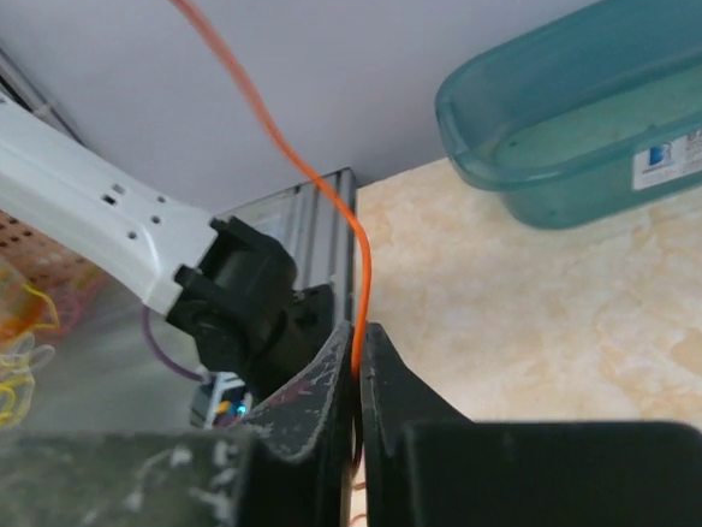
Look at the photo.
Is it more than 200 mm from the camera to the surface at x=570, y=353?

yes

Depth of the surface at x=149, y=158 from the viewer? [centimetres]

about 67 cm

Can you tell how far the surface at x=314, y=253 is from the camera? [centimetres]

about 57 cm

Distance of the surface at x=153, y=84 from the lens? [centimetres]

about 61 cm

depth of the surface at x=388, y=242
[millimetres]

about 533 mm

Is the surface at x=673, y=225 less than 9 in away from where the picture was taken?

no

